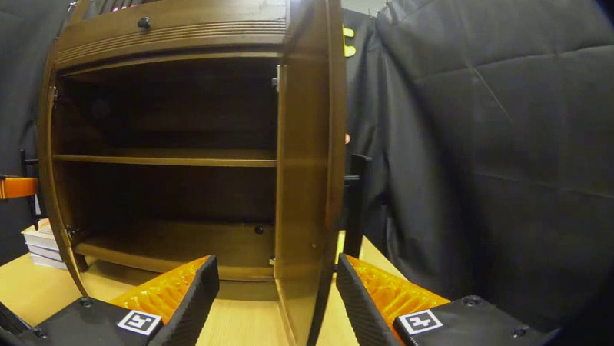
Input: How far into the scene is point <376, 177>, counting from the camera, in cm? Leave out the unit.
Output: 116.9
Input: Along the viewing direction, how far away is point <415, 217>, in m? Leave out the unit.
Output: 0.907
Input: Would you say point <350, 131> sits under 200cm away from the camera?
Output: Yep.
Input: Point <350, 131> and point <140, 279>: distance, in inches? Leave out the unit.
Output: 43.9
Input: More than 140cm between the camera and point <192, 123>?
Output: Nope.
